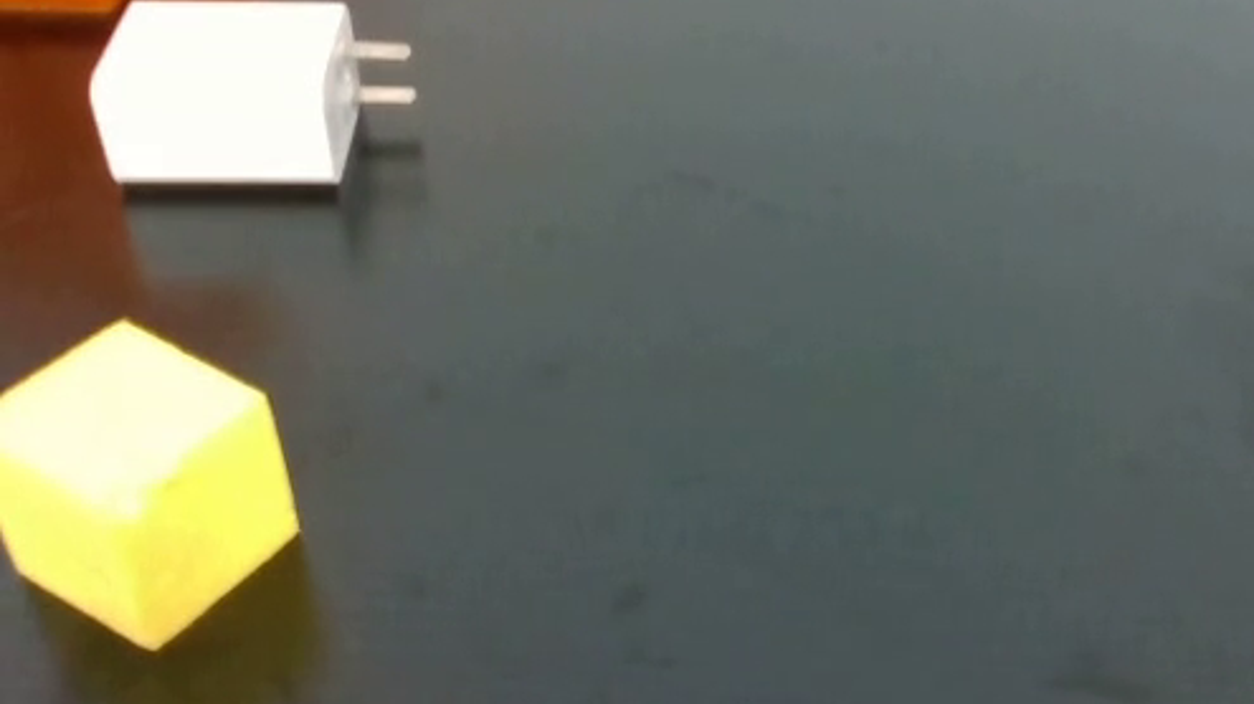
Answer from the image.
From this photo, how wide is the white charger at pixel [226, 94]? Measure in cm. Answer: 4.6 centimeters
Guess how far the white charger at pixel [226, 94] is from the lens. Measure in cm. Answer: 36.9 centimeters
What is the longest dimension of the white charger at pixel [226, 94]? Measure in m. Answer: 0.077 meters
